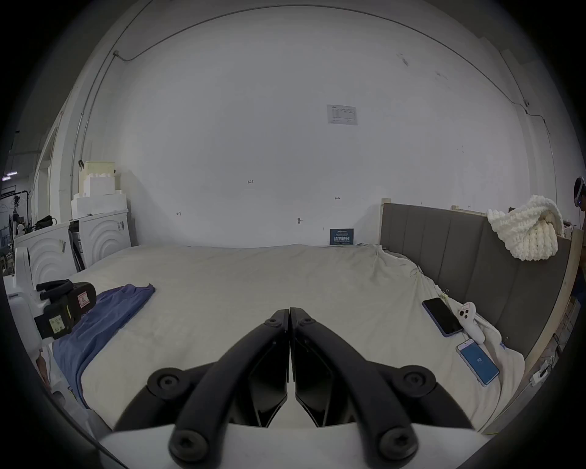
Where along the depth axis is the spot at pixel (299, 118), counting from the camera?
105.5 cm
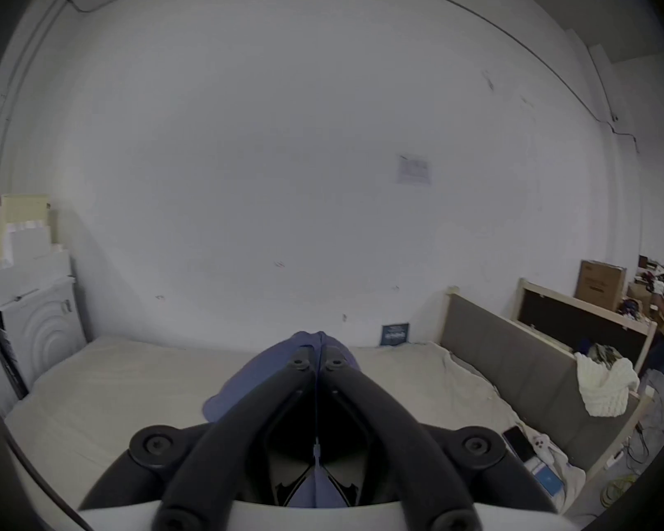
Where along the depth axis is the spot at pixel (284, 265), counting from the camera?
107.9 cm
